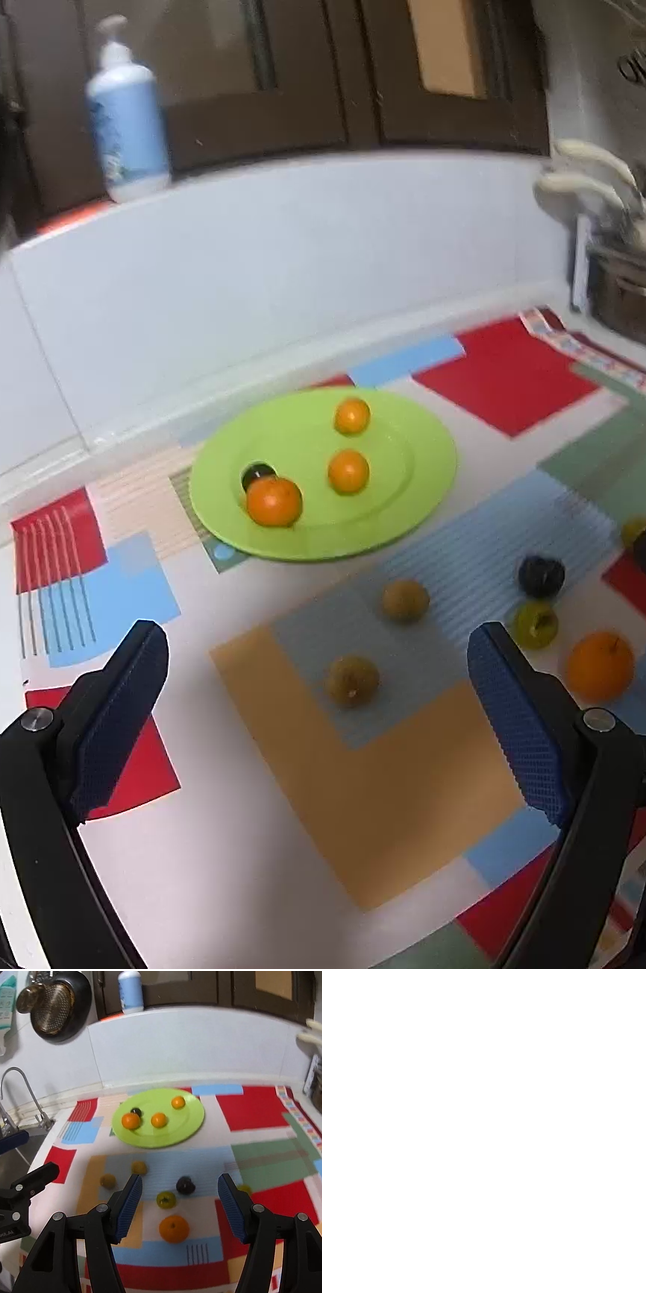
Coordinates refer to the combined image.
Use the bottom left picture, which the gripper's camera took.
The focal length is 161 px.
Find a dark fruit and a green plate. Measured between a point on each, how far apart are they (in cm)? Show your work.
Dark fruit: at (136, 1111), depth ≈ 36.8 cm
Green plate: at (188, 1126), depth ≈ 33.9 cm
Offset in the image plane ≈ 12.7 cm
Depth offset = 36.8 - 33.9 = 2.9 cm
Distance = sqrt(offset in the image plane^2 + depth offset^2) = sqrt(12.7^2 + 2.9^2) = 13.0 cm
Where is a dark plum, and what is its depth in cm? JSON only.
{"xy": [185, 1185], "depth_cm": 23.0}
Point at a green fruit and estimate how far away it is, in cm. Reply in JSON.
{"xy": [166, 1199], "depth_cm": 21.5}
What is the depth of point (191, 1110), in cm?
37.7
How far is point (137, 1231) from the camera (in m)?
0.198
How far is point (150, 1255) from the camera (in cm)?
17.2
